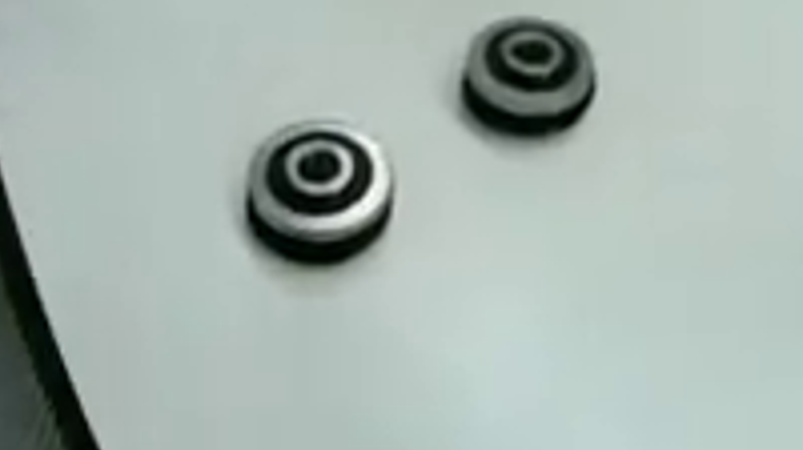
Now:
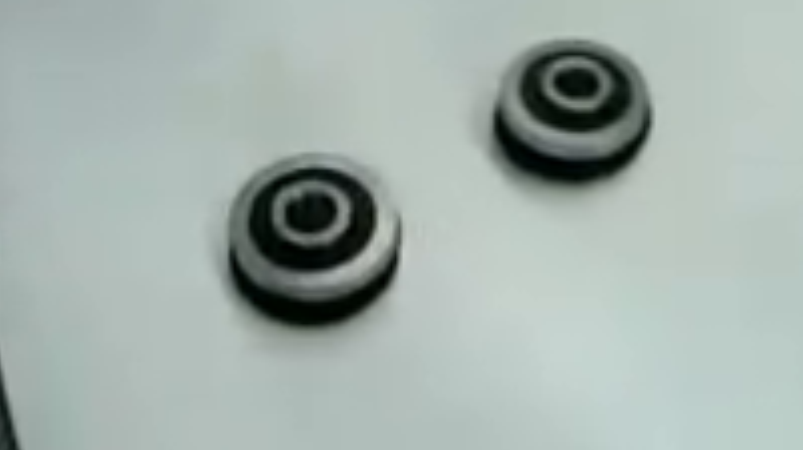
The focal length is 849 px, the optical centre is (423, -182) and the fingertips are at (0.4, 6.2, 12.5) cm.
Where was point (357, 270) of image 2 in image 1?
[360, 215]
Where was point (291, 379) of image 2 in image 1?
[308, 316]
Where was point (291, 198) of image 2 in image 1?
[302, 156]
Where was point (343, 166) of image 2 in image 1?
[342, 128]
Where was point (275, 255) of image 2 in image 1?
[289, 203]
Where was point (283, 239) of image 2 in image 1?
[296, 189]
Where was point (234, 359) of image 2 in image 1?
[258, 296]
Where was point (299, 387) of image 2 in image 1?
[315, 324]
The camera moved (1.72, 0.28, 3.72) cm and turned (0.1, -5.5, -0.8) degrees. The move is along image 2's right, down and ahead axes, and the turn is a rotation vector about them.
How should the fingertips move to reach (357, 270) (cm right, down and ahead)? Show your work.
Same point in image 1: (360, 215)
Lens distortion: significant, but it mostly cancels in the depth
Without the rotation = (360, 215) rotated by (-0.1, 5.5, 0.8) degrees = (436, 215)
Parallax in x = 436 - 357 = 79 px
Pixels from centre = 436 - 423 = 13 px
Depth = (focal length × move right - pixels from centre × move ahead) / parallax = (849 × 1.72 - 13 × 3.72) / 79 = (1460.28 - 48.36) / 79 = 1411.92 / 79 = 17.9 cm
Right of the camera ≈ -1.5 cm
Down from the camera ≈ 10.7 cm
From the fingertips = (right, down, depth) - fingertips = (-1.5, 10.7, 17.9) - (0.4, 6.2, 12.5) = (-1.9, 4.5, 5.4) cm
Between the fingers? no
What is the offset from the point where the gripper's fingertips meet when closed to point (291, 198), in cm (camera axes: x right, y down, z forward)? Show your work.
Same point in image 1: (302, 156)
Lens distortion: significant, but it mostly cancels in the depth
Without the rotation = (302, 156) rotated by (-0.1, 5.5, 0.8) degrees = (380, 153)
Parallax in x = 380 - 291 = 89 px
Pixels from centre = 380 - 423 = -43 px
Depth = (focal length × move right - pixels from centre × move ahead) / parallax = (849 × 1.72 - (-43) × 3.72) / 89 = (1460.28 - (-159.96)) / 89 = 1620.24 / 89 = 18.2 cm
Right of the camera ≈ -3.1 cm
Down from the camera ≈ 8.9 cm
From the fingertips = (right, down, depth) - fingertips = (-3.1, 8.9, 18.2) - (0.4, 6.2, 12.5) = (-3.5, 2.7, 5.7) cm
Between the fingers? no
